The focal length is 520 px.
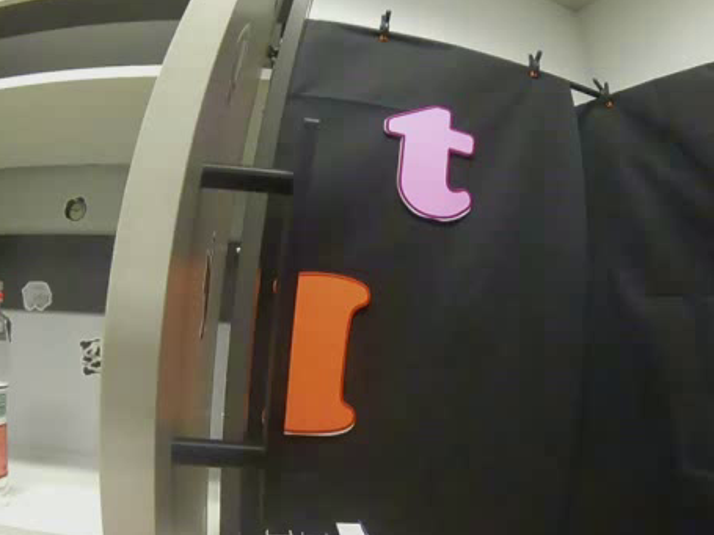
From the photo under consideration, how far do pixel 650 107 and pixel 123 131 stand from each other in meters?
1.028

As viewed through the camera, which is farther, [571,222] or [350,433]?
[571,222]

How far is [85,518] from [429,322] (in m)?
0.686

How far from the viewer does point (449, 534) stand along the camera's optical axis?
2.701 feet

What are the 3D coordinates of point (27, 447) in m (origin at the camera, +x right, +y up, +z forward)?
(-0.476, -0.259, 0.561)

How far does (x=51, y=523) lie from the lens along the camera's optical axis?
1.029 ft

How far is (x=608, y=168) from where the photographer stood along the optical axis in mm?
1011

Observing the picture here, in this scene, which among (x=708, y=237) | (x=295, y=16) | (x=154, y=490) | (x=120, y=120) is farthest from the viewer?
(x=708, y=237)

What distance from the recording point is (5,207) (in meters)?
0.624

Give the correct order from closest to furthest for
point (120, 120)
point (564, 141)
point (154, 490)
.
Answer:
1. point (154, 490)
2. point (120, 120)
3. point (564, 141)

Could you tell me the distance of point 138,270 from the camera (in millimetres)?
125

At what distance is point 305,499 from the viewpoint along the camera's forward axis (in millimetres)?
790

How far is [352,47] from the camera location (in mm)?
1027

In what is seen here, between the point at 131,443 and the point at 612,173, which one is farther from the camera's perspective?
the point at 612,173

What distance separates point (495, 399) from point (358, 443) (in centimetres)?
27.9

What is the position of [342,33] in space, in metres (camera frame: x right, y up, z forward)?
(-0.027, 0.617, 1.035)

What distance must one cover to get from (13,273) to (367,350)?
604 mm

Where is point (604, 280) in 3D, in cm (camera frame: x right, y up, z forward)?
(50.6, -0.3, 95.0)

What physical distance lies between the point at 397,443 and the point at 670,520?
54.2 cm

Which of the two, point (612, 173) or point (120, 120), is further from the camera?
point (612, 173)

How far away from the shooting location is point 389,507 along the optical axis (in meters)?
0.815

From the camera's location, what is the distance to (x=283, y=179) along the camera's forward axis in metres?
0.170

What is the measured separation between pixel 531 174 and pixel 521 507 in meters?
0.785
